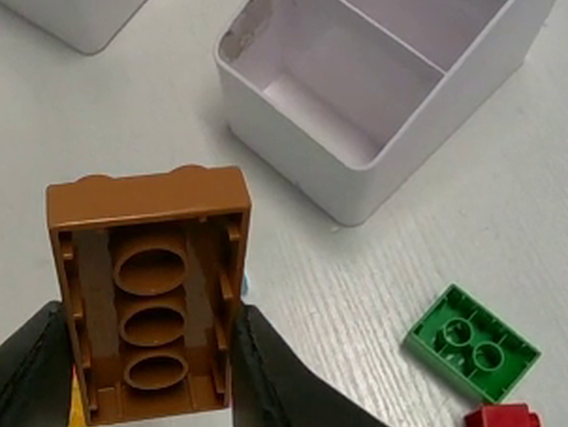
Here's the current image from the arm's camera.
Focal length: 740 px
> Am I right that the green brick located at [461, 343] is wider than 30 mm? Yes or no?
Yes.
